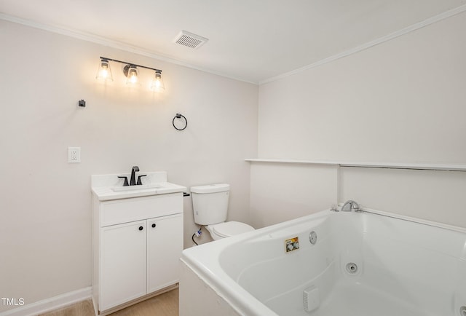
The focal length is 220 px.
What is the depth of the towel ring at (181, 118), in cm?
223.6
